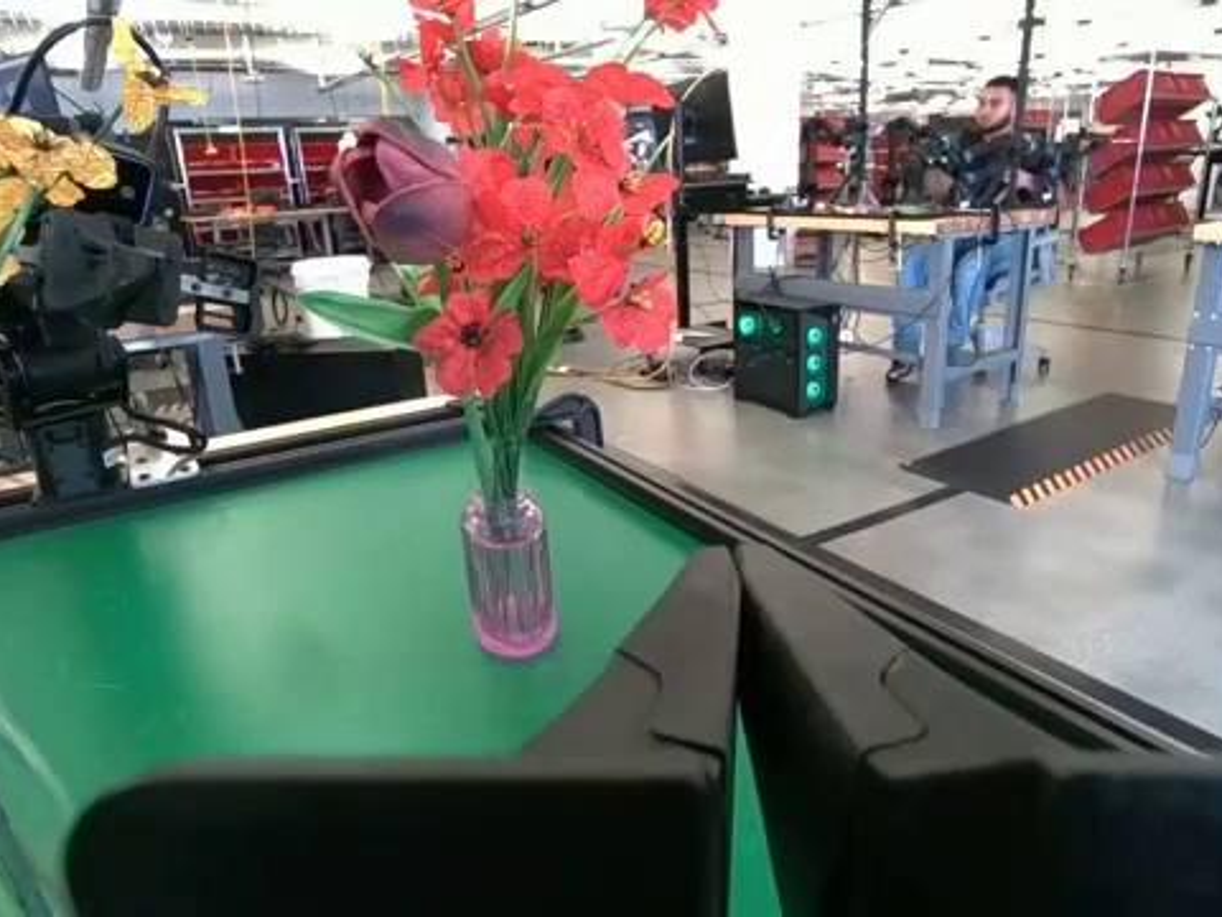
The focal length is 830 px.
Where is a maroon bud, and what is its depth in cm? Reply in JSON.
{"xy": [408, 199], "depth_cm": 23.3}
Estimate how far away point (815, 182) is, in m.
3.994
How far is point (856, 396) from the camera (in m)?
3.740
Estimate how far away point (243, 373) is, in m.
2.594
